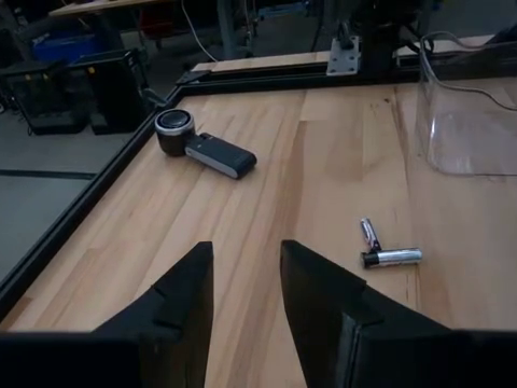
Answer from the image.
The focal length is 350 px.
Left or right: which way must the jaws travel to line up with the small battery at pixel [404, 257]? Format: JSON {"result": "right"}
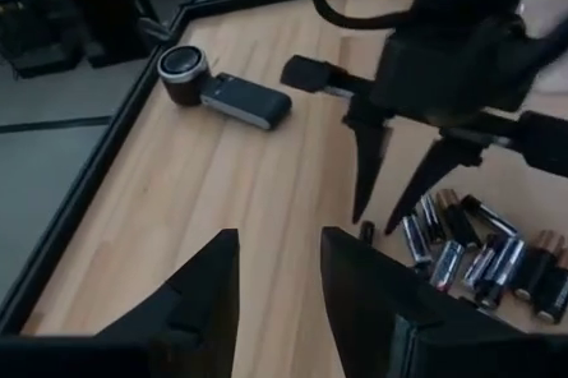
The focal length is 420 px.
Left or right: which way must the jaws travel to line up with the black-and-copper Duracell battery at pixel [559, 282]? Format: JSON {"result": "right"}
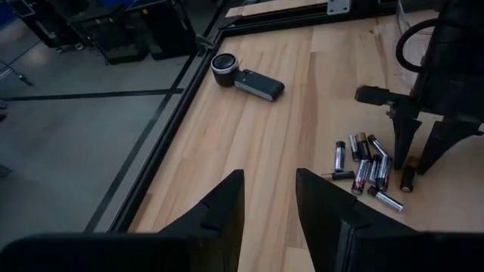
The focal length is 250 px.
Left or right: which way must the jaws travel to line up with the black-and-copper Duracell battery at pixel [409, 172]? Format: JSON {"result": "right"}
